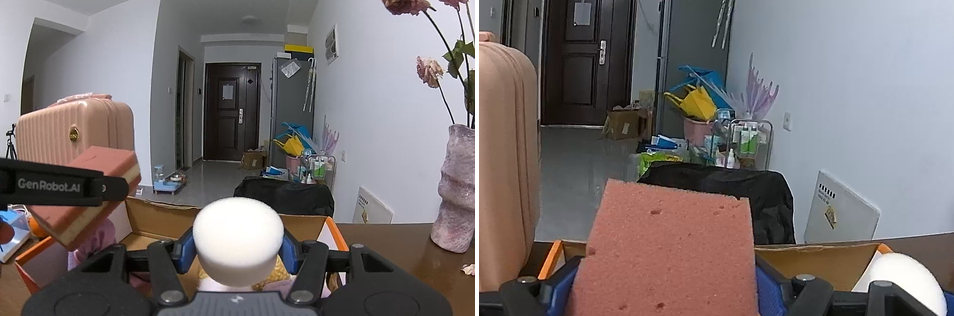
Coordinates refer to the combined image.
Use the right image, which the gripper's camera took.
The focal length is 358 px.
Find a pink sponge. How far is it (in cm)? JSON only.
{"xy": [670, 266], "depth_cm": 13.0}
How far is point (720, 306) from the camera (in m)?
0.12
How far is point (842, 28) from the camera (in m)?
1.20
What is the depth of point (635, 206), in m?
0.15
